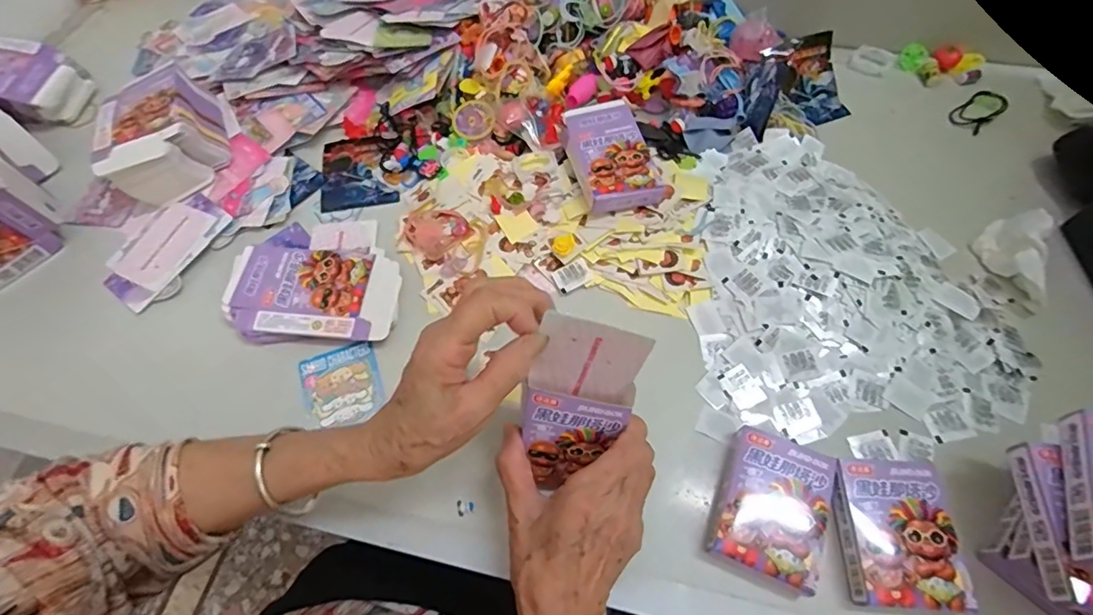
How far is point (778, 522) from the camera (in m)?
0.339
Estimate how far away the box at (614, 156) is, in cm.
48.3
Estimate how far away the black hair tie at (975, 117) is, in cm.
53.3
